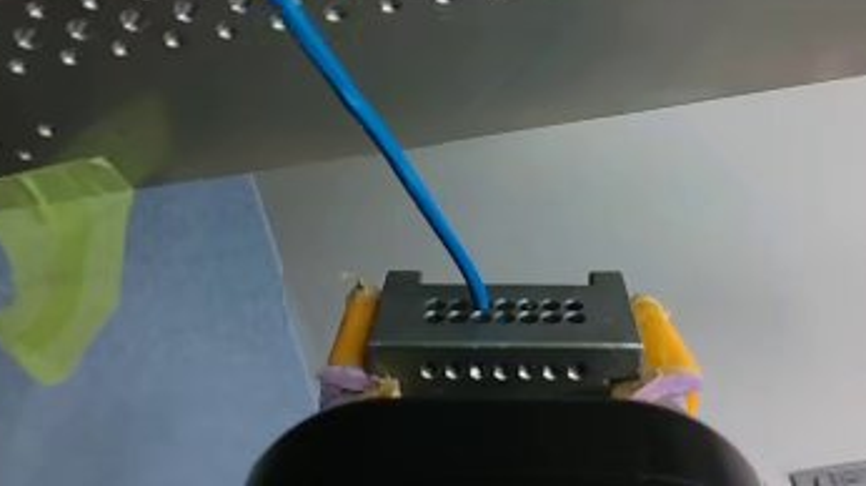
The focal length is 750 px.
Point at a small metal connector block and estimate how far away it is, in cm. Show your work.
Location: (549, 346)
Edge pixels: (374, 333), (639, 336)
Size in pixels = √((639 - 374)² + (336 - 333)²) = 265 px
True size ≈ 4.0 cm
Depth = focal length × true size / size in pixels = 750 × 4.0 / 265 = 11.3 cm
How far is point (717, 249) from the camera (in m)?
0.61
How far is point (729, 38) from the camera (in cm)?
28.9
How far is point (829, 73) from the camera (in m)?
0.30
